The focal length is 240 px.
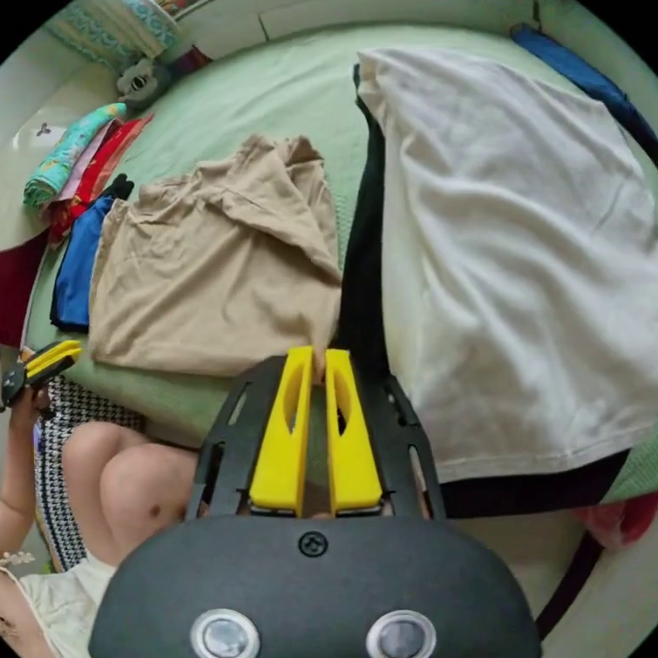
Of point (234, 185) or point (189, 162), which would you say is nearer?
point (234, 185)

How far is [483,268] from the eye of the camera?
93 mm

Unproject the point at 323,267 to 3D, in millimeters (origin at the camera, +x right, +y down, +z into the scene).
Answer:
(-4, -54, 211)

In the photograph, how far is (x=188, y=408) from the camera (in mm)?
240

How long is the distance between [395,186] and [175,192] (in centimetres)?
41.7

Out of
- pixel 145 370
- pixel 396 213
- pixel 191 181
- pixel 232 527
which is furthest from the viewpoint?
pixel 191 181

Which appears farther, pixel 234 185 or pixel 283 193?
pixel 234 185

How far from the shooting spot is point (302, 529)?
42 millimetres

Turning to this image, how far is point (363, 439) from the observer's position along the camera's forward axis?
0.07 m

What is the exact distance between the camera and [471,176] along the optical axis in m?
0.10

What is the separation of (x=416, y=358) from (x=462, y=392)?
0.087ft

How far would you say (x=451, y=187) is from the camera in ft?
0.32

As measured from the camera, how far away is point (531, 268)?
0.09 metres

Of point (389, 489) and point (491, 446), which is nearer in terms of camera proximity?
point (389, 489)

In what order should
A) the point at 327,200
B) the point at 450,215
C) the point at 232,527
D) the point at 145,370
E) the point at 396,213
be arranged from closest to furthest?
the point at 232,527 → the point at 450,215 → the point at 396,213 → the point at 327,200 → the point at 145,370

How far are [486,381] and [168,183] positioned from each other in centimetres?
55.8

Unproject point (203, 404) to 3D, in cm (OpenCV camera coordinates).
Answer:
(-13.5, 7.8, 23.3)

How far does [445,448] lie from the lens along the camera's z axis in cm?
10.8

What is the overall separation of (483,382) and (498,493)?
0.09 m

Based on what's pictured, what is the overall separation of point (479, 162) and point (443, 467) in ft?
0.53

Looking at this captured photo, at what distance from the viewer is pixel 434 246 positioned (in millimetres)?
101

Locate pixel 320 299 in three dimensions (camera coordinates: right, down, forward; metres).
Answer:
(-0.007, -0.025, 0.208)

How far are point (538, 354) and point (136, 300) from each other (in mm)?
454
